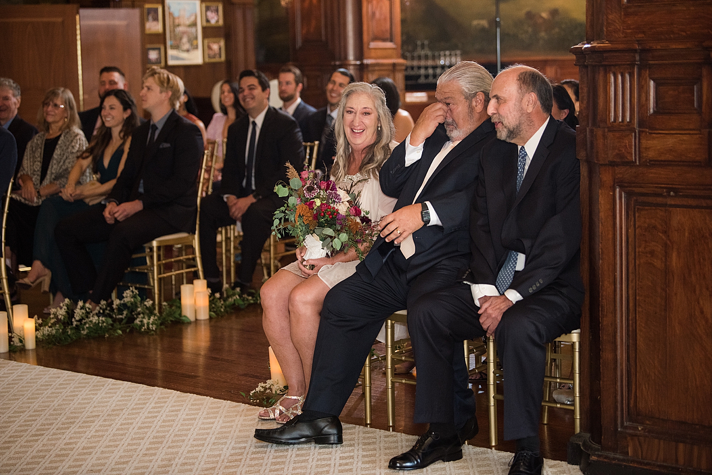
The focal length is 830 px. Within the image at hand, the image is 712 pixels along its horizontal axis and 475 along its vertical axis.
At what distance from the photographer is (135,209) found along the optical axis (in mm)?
5973

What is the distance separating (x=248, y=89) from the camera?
683cm

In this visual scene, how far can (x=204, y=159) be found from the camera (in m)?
6.10

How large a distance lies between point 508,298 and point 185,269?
366 centimetres

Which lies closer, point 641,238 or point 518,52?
point 641,238

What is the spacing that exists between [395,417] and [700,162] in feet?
5.82

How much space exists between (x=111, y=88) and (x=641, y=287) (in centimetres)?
622

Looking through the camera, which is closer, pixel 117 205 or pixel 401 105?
pixel 117 205

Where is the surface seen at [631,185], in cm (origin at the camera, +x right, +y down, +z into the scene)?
(99, -19, 298)

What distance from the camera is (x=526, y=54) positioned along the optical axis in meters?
15.0

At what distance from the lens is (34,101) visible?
10.1m

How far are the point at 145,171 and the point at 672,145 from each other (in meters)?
4.06

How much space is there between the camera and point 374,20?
10.6 meters

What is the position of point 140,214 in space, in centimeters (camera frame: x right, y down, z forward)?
(-154, -17, 590)

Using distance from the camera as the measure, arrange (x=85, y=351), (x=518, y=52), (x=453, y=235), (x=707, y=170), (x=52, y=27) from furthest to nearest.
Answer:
(x=518, y=52) > (x=52, y=27) > (x=85, y=351) > (x=453, y=235) > (x=707, y=170)

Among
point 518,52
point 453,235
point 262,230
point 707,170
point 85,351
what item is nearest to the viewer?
point 707,170

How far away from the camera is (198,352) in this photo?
5.05 m

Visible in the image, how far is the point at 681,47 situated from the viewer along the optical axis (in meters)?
2.83

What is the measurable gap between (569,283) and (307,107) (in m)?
5.40

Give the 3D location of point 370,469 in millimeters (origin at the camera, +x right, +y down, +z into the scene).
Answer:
(59, 912, 3252)

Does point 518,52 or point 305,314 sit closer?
point 305,314

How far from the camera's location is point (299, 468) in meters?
3.30

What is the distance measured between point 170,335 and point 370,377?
2.12 m
